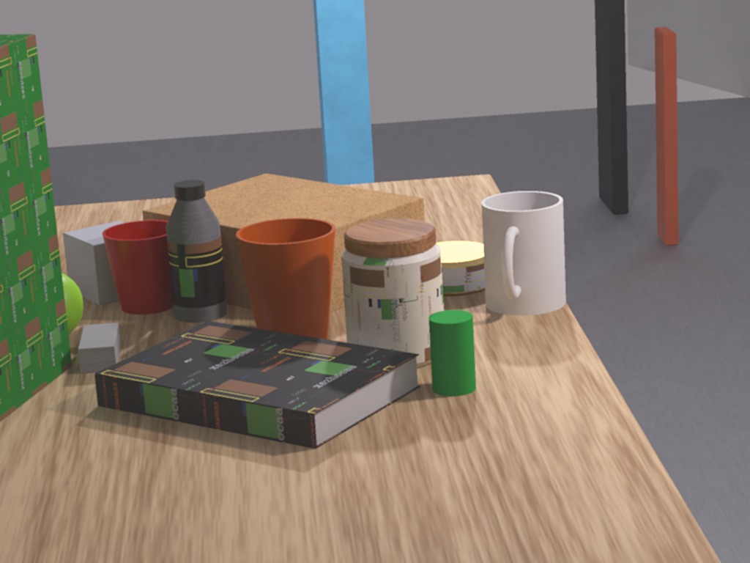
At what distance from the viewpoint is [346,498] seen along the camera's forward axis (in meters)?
1.37

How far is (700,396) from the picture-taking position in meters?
3.64

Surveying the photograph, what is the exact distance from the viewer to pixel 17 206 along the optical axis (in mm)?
1582

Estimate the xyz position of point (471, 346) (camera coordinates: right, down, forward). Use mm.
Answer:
(81, 54, 1557)

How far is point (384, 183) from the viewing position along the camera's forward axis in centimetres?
229.9

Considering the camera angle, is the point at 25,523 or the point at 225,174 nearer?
the point at 25,523

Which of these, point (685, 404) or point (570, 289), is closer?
point (685, 404)

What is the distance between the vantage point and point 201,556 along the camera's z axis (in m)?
1.28

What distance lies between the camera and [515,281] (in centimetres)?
175.3

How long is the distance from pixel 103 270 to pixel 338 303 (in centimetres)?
24.5

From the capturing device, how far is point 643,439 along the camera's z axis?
4.739ft

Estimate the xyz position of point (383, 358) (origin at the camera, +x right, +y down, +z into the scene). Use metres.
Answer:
(0.007, 0.066, 1.573)

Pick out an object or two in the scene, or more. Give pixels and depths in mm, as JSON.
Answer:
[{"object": "cup", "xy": [289, 273], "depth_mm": 1669}, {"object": "block", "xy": [99, 347], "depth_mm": 1667}]

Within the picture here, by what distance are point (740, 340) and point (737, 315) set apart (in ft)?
0.56

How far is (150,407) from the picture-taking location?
5.098 feet

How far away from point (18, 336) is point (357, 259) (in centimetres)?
29.8

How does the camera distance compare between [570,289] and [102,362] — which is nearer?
[102,362]

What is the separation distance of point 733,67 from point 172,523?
17.544ft
